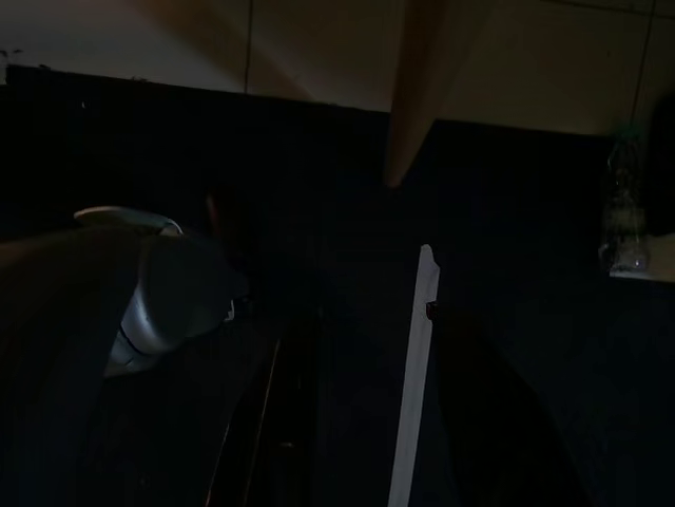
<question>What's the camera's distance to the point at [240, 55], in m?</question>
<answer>Estimated at 0.588 m.</answer>
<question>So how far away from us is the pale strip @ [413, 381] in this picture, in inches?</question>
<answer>I'd estimate 25.6 in.</answer>
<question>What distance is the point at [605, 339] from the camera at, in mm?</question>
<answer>Close to 666 mm.</answer>
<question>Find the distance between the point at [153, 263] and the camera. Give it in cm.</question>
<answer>Somewhere near 23.8 cm.</answer>
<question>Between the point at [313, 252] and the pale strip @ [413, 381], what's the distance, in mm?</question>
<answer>roughly 251 mm</answer>
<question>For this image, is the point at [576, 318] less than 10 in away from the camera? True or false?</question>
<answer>False</answer>
